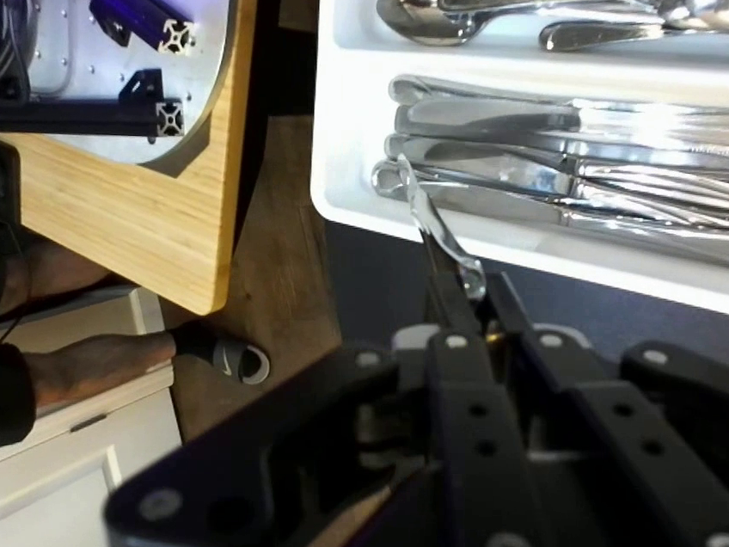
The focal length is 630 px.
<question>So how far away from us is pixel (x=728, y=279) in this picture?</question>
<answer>~29.1 centimeters</answer>
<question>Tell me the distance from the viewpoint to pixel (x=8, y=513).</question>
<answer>~145.6 centimeters</answer>
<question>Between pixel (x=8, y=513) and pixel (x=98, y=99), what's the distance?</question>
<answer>~130.4 centimeters</answer>
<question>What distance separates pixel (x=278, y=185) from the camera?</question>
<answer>~141.6 centimeters</answer>
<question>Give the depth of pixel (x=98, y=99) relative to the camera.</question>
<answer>~53.1 centimeters</answer>
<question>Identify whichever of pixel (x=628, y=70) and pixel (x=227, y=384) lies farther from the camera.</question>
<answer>pixel (x=227, y=384)</answer>
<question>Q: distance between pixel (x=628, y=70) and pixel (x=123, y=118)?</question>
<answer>~37.0 centimeters</answer>
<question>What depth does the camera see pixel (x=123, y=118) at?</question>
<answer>~48.7 centimeters</answer>
